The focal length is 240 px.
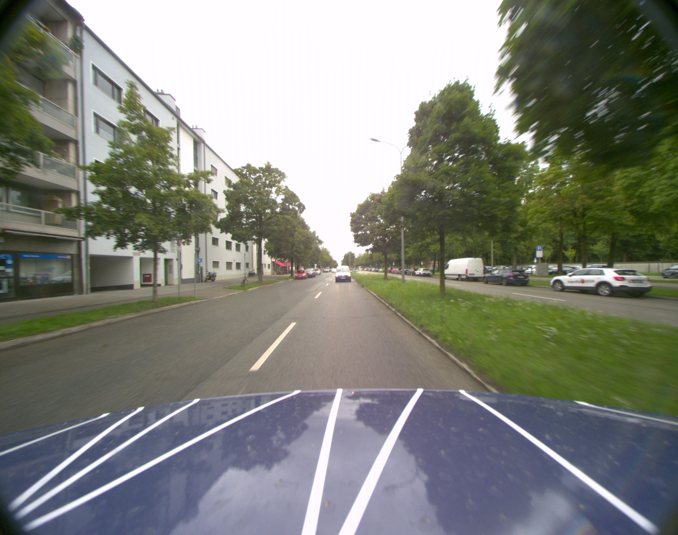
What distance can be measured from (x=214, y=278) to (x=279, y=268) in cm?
3750

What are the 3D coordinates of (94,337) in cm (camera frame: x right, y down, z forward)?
(-675, 184, 654)

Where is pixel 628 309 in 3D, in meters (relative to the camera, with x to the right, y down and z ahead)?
(10.75, 1.45, 8.90)

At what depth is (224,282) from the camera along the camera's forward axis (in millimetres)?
26805

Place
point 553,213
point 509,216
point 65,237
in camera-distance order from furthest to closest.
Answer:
point 553,213 > point 65,237 > point 509,216

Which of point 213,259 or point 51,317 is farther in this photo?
point 213,259

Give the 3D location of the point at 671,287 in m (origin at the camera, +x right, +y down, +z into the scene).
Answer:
(20.86, 1.07, 14.98)

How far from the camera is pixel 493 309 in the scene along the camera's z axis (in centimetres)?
736

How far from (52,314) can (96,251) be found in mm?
7221

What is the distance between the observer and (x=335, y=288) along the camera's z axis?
19111 millimetres

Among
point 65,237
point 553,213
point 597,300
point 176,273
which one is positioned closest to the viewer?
point 597,300

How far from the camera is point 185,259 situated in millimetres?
23587

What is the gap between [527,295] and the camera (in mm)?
13413

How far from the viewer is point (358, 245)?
82.4 ft

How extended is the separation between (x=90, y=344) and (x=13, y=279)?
387 inches

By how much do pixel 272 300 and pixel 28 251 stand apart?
11395mm

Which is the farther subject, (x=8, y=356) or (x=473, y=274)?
(x=473, y=274)

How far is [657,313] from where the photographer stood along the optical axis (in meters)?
8.07

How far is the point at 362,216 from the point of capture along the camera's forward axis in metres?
22.4

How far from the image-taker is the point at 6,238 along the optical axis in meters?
10.5

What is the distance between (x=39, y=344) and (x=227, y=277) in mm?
27162

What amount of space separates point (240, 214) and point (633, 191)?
2676 cm

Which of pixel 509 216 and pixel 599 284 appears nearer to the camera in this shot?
pixel 509 216
